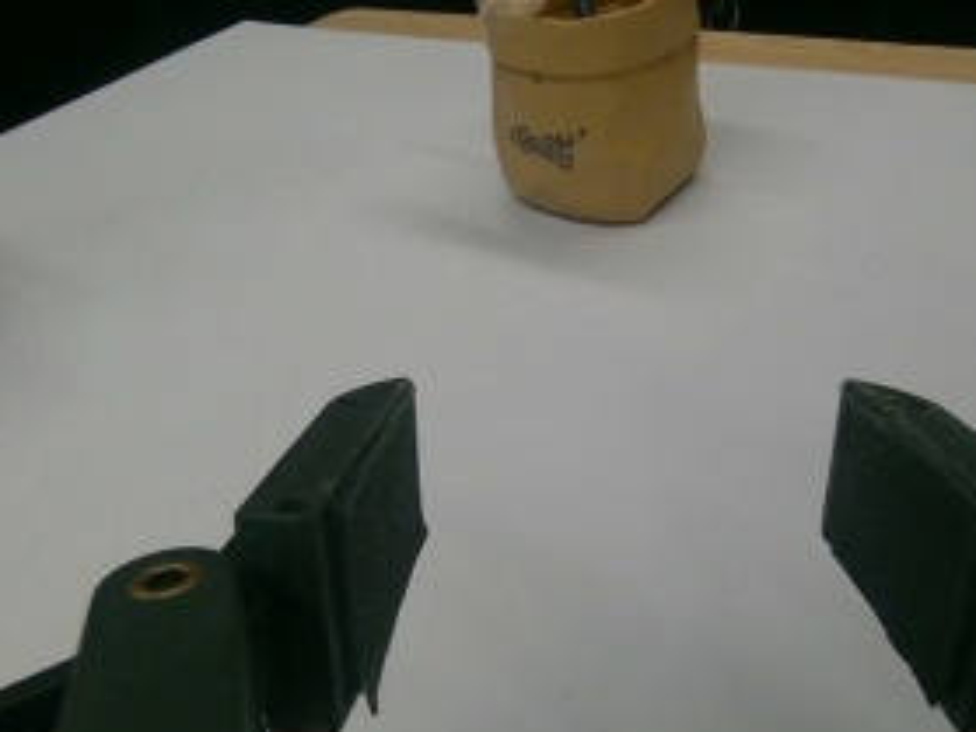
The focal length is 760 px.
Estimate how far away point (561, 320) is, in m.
0.263
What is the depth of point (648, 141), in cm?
27.5
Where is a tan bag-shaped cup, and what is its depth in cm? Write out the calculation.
Location: (599, 124)
Edge pixels: (494, 110), (697, 110)
Size in the image = 697 − 494 = 203 px
Real size ≈ 7.7 cm
Distance from the camera = focal length × real size / size in the image = 760 × 7.7 / 203 = 28.8 cm
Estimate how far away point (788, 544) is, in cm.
18.4
